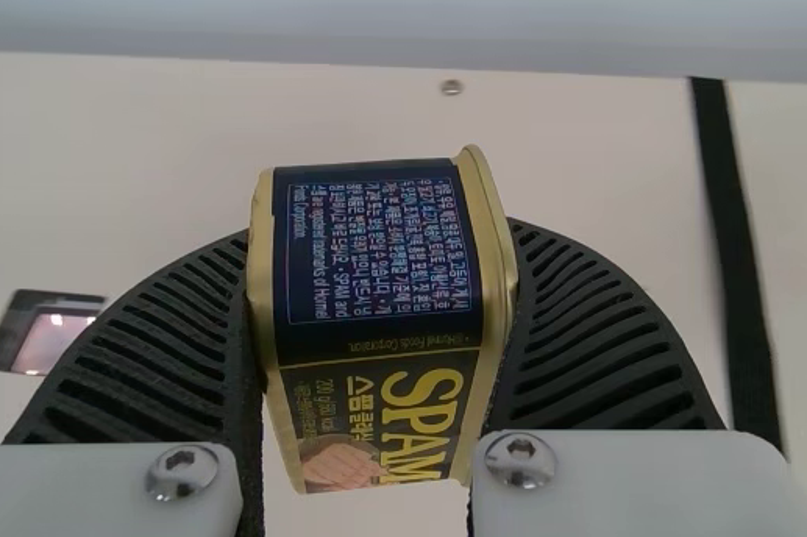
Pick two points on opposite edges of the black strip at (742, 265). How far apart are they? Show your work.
Physical size ≈ 2.3 cm
Endpoints: (718, 269), (757, 264)
Size in pixels = sqrt((757 - 718)^2 + (269 - 264)^2) = 39 px
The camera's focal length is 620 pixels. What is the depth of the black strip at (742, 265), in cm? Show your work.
Depth = focal length * physical size / size in pixels = 620 * 2.3 / 39 = 36.6 cm
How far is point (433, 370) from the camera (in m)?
0.110
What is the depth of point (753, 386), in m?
0.316
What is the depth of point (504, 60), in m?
0.478
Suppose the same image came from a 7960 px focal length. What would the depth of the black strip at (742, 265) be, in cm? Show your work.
Depth = focal length * physical size / size in pixels = 7960 * 2.3 / 39 = 469.4 cm
